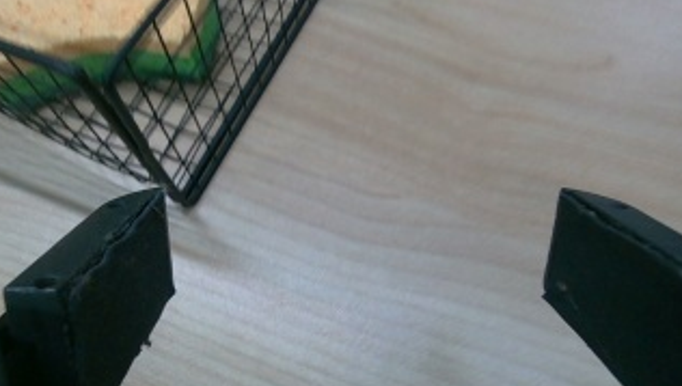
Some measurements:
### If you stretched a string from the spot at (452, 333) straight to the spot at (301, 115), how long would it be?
3.9 in.

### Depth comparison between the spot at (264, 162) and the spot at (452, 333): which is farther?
The spot at (264, 162).

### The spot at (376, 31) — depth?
8.3 in.

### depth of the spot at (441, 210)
6.8 in.

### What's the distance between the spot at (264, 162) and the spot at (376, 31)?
3.2 in.

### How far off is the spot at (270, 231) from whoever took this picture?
6.7 in.

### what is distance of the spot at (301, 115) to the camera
7.5 in.

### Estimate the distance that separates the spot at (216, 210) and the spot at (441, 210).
3.2 in.

